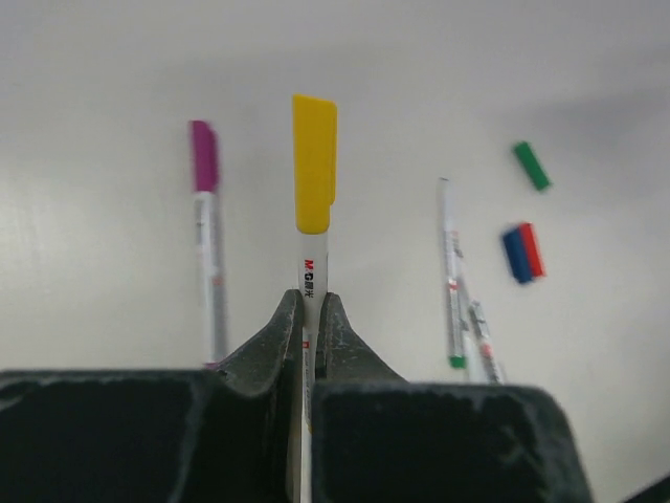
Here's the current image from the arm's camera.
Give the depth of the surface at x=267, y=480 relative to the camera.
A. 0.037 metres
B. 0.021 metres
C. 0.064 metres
C
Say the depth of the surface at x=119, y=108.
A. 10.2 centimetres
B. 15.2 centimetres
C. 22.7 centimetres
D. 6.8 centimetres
C
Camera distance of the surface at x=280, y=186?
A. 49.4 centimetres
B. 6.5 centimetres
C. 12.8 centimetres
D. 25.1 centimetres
D
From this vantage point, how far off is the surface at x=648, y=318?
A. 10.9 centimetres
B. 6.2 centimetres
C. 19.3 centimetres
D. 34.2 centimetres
D
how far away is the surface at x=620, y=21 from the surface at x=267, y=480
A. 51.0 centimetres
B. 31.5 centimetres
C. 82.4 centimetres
A
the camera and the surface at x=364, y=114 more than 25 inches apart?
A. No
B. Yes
A
